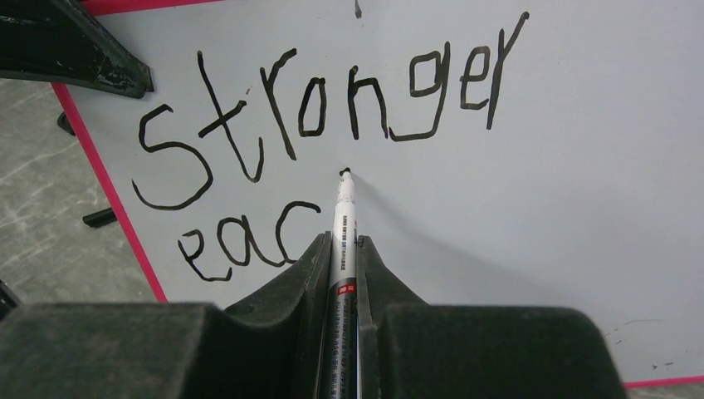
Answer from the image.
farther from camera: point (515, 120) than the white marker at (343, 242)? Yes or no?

yes

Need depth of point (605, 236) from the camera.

21.2 centimeters

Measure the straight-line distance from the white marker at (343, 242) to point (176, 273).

13.2 centimeters

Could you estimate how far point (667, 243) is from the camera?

21.8 centimeters

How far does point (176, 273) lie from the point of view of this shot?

21.6 centimeters

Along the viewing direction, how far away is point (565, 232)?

20.9 centimeters

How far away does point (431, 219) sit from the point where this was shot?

20.2 centimeters

